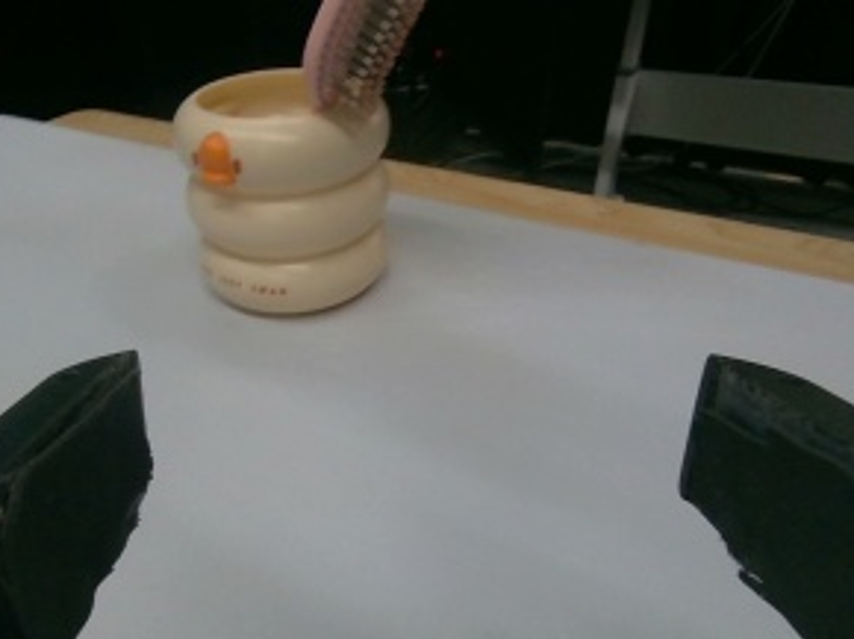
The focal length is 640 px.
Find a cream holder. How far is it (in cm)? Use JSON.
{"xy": [287, 192], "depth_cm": 28.2}
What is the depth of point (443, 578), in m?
0.204
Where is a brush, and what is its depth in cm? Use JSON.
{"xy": [360, 51], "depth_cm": 24.8}
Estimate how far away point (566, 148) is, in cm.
180.5
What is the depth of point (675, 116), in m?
1.517
